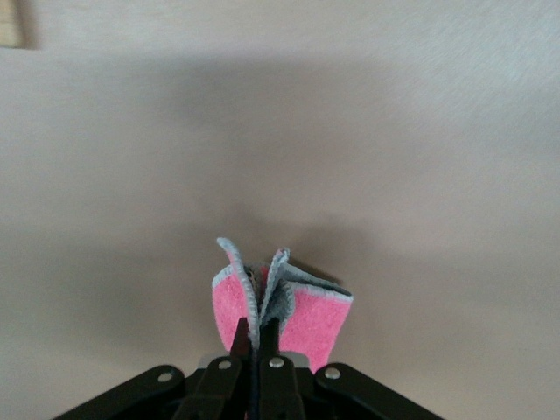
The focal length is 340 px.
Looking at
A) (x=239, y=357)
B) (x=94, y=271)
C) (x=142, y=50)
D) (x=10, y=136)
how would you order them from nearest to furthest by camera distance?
(x=239, y=357) < (x=142, y=50) < (x=10, y=136) < (x=94, y=271)

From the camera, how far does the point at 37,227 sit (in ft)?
0.86

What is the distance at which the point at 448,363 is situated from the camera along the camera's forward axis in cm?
24.2

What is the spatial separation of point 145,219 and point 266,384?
0.17m

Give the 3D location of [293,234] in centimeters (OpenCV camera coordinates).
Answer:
(0.8, 1.6, 22.6)

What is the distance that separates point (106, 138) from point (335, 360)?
228 millimetres

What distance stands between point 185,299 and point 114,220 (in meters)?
0.08

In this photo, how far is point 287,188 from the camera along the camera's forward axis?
214mm

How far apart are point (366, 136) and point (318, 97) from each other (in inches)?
1.38

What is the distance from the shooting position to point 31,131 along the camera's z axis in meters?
0.23

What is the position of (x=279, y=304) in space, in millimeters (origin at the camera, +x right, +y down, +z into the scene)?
(-1, 44, 161)

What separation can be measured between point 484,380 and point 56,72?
359mm

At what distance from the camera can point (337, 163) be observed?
203 millimetres

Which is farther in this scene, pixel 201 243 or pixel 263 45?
pixel 201 243

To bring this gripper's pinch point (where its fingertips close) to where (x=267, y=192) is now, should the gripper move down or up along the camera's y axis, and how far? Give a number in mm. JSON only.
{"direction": "up", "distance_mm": 72}

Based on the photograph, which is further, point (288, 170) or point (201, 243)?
point (201, 243)

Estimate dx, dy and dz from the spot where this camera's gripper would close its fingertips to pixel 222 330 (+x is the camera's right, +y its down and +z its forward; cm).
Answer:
(-2.3, 0.7, 2.6)

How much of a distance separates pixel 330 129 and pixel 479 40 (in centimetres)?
8.5

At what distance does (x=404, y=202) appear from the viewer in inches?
8.05

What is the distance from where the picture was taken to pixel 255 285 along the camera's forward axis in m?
0.16

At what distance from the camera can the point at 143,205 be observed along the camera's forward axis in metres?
0.24

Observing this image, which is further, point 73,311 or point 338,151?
point 73,311

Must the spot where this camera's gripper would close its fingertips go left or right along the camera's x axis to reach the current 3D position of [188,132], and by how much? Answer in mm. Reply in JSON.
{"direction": "left", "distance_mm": 48}

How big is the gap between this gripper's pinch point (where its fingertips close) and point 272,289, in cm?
2.3

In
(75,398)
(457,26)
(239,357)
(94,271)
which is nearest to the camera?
(239,357)

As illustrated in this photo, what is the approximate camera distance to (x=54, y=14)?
0.654 feet

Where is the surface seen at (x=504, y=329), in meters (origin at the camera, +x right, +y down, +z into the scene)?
(0.149, 0.079, 0.224)
